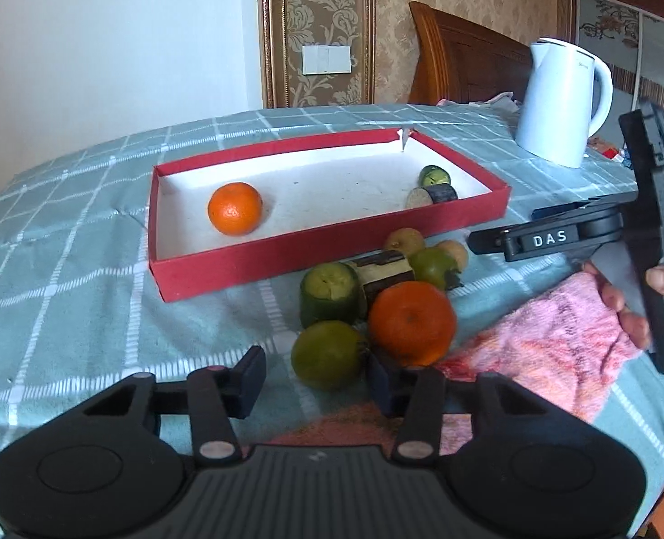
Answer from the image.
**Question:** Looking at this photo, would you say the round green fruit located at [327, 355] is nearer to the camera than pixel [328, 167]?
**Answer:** Yes.

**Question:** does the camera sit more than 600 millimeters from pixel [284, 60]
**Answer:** Yes.

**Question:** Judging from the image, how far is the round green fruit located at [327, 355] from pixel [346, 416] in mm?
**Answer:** 28 millimeters.

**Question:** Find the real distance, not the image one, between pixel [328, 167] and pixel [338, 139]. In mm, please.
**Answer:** 45 millimeters.

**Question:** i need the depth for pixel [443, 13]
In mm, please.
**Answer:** 1009 millimeters.

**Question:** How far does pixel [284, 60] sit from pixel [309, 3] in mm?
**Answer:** 194 millimeters.

